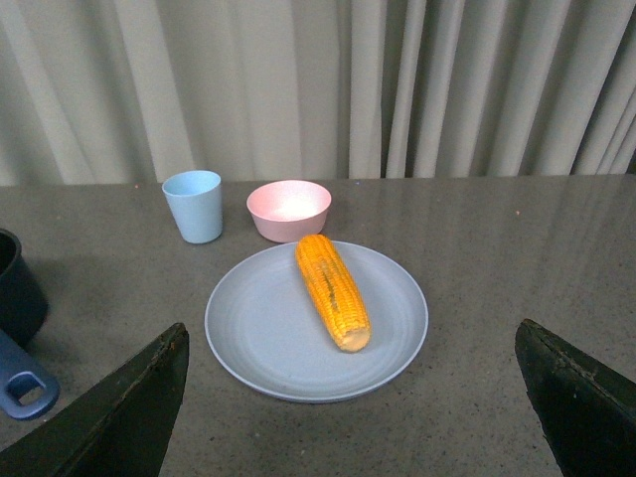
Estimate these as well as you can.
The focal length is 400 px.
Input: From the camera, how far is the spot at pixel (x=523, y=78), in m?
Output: 0.624 metres
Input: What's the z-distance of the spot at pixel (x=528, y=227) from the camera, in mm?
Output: 574 millimetres
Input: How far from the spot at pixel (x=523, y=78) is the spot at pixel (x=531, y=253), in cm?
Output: 30.0 centimetres
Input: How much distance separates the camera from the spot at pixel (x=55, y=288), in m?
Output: 0.471 metres
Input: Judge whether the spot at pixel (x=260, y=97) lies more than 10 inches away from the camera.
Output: yes
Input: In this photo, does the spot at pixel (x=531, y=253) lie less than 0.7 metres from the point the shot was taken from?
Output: yes
